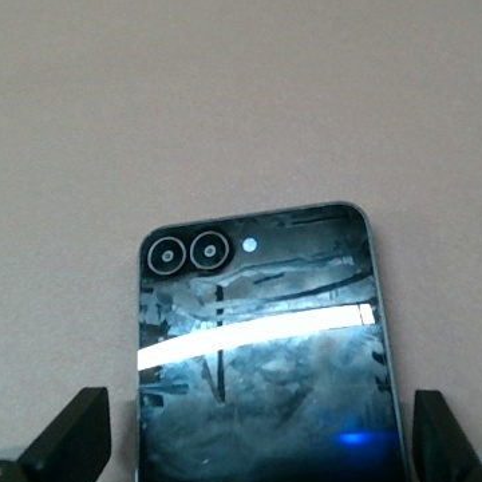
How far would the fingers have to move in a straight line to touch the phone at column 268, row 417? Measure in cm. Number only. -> 2.5
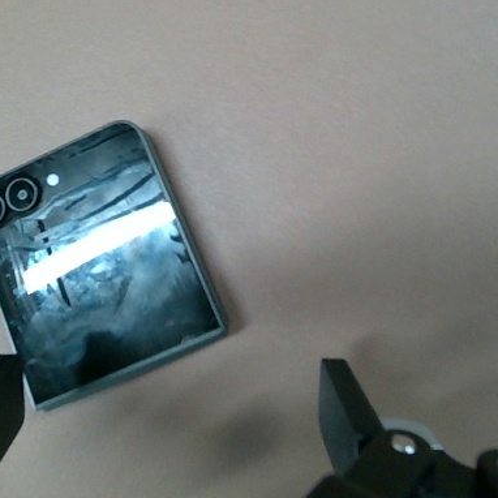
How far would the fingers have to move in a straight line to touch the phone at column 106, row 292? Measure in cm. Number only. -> 3.5
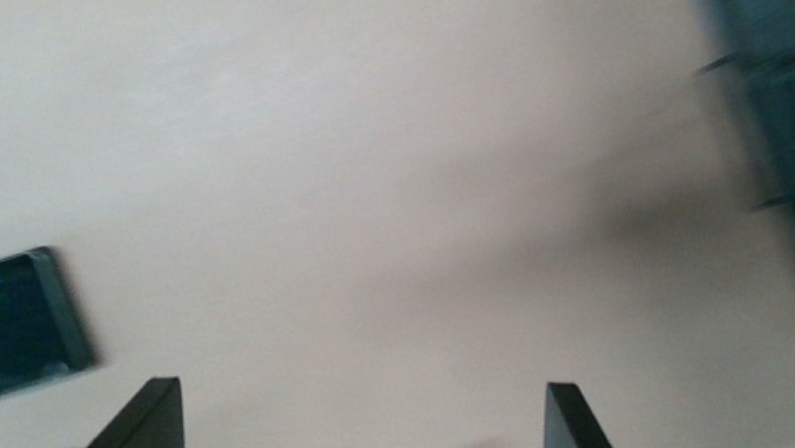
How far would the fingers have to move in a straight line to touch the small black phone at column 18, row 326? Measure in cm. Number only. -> 32.4
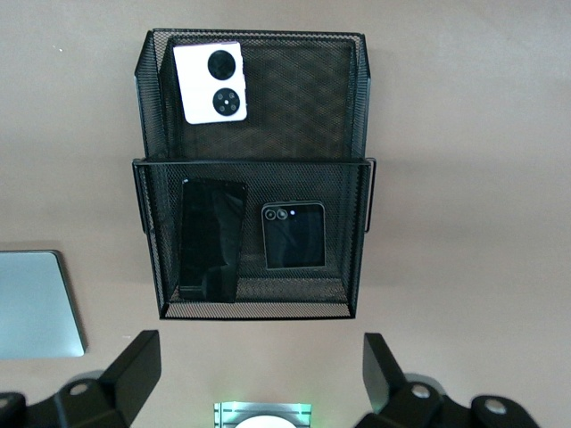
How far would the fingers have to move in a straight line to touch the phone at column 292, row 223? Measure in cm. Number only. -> 29.1
